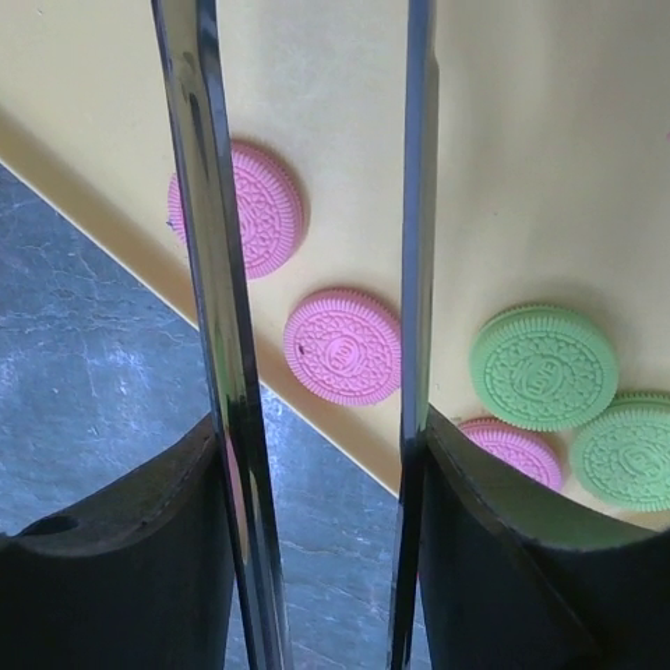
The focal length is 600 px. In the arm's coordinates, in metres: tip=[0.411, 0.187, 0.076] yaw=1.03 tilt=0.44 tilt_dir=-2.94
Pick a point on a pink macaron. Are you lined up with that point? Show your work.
Pink macaron: at (341, 327)
Where the gripper would land: (376, 304)
Gap right in the picture: about -0.012 m
Gap up in the picture: about -0.011 m
Picture right, in the arm's axes = (cos(yaw), sin(yaw)) = (cos(1.03), sin(1.03)) = (0.515, 0.857)
Picture up, in the arm's axes = (-sin(yaw), cos(yaw)) = (-0.857, 0.515)
Move = gap right * picture right + gap up * picture up = -0.012 * (0.515, 0.857) + (-0.011) * (-0.857, 0.515) = (0.003, -0.016) m
Target = tip + move = (0.411, 0.187) + (0.003, -0.016) = (0.414, 0.171) m
Length of the move = sqrt(0.003^2 + (-0.016)^2) = 0.016 m
Lined up (within 0.02 m)? 0.016 < 0.02, so yes
